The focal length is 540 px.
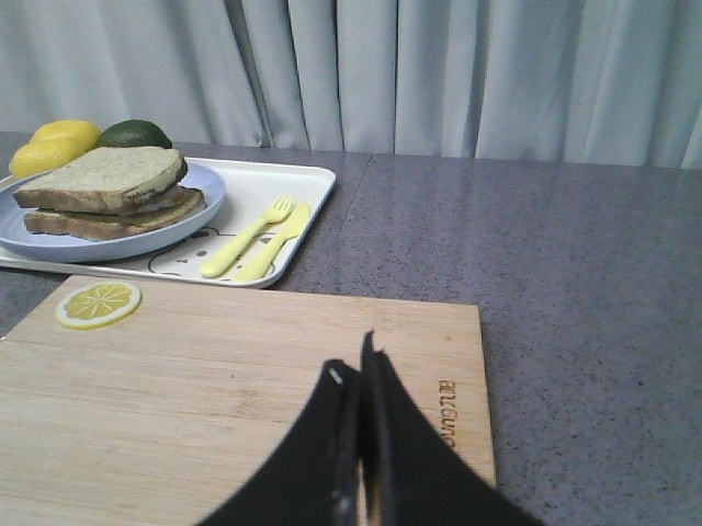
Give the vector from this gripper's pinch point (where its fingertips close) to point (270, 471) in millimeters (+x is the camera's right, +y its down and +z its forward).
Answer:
(-13, -2, -43)

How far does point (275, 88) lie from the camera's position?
0.731 meters

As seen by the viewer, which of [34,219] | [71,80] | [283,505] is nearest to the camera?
[283,505]

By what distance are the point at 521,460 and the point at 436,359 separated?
0.078 meters

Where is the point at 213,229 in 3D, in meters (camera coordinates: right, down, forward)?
(-0.137, -0.021, 0.552)

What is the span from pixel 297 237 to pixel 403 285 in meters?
0.119

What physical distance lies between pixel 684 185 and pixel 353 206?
399 mm

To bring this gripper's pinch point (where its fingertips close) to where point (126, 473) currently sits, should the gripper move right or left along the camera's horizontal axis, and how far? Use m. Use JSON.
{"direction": "left", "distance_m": 0.118}

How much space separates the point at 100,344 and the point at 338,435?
0.339m

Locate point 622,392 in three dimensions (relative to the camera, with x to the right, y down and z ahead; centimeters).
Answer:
(17.9, 9.3, 35.4)

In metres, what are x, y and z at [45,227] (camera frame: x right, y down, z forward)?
(-0.285, -0.022, 0.514)

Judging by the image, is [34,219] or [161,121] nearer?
[34,219]

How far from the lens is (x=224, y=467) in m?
0.286

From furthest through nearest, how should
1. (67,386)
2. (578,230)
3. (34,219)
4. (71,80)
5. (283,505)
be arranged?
(71,80), (578,230), (34,219), (67,386), (283,505)

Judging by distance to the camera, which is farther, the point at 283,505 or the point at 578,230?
the point at 578,230

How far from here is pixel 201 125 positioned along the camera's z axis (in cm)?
79.1

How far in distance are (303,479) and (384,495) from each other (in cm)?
1.1

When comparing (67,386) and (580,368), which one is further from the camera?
(580,368)

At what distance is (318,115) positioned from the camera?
0.746 metres

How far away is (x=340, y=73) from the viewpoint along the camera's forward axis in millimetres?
716

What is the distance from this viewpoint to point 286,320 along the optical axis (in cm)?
39.4

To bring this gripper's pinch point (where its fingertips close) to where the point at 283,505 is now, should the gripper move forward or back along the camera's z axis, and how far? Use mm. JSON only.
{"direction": "back", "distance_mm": 51}

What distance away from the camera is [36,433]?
12.12 inches

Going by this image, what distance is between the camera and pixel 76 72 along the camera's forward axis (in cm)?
78.5

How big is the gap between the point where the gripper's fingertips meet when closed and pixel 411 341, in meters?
0.261

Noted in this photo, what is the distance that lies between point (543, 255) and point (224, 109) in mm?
490

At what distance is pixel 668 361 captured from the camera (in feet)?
1.247
